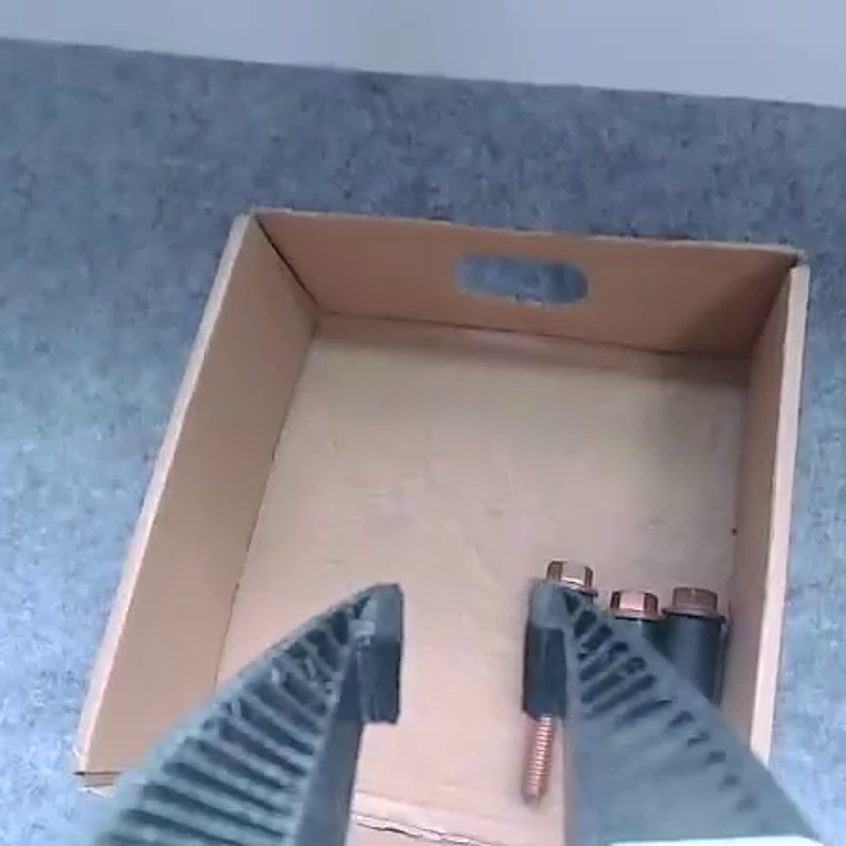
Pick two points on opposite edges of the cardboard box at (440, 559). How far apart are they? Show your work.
Real size: about 19.0 cm
Opposite edges: (135, 536), (785, 586)
Size in pixels = sqrt((785 - 135)^2 + (586 - 536)^2) = 652 px
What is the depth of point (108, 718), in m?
0.252
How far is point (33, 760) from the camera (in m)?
0.315
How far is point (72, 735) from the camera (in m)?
0.315
